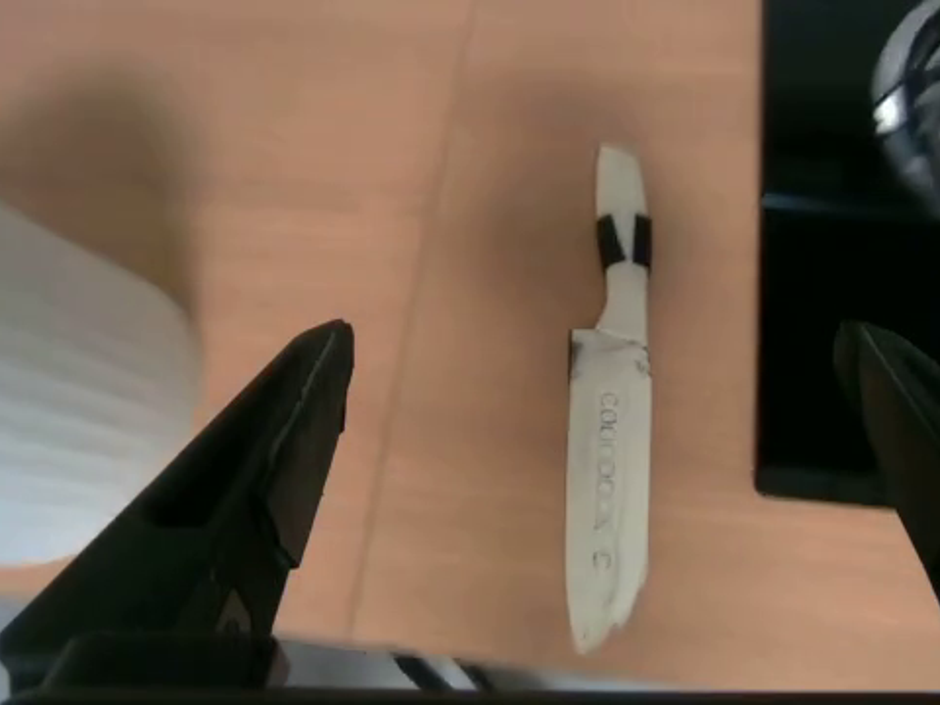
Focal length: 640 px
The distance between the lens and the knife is 0.326 meters.
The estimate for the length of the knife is 0.279 meters.
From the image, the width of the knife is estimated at 0.044 meters.
